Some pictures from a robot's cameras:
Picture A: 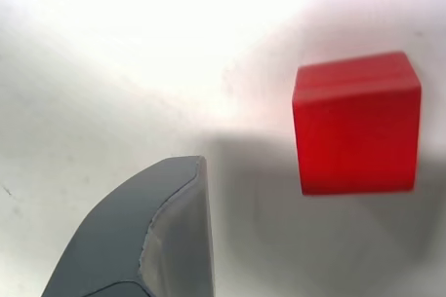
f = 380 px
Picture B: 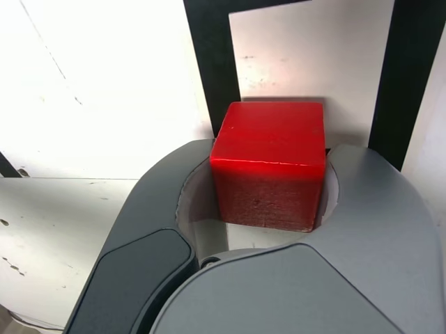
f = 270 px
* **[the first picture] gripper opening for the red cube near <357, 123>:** 4.0 centimetres
